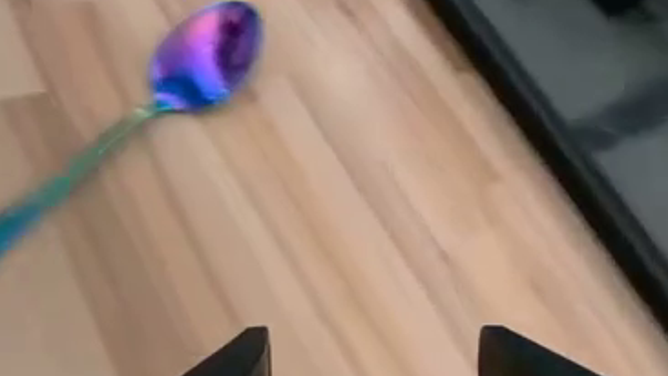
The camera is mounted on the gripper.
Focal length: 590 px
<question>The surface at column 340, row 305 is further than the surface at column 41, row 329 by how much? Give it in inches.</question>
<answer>~2.1 inches</answer>
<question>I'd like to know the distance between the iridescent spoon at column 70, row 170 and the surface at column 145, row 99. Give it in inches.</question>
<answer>~2.1 inches</answer>
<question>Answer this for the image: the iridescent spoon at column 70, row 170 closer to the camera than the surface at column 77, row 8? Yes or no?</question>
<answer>yes</answer>
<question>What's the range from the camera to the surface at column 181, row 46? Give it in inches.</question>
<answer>~11.3 inches</answer>
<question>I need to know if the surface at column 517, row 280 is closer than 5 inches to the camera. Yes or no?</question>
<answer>no</answer>
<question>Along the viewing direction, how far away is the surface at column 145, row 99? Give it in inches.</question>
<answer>~11.4 inches</answer>
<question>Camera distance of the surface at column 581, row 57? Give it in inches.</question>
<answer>~82.9 inches</answer>
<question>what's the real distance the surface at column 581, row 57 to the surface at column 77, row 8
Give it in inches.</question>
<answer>~82.1 inches</answer>
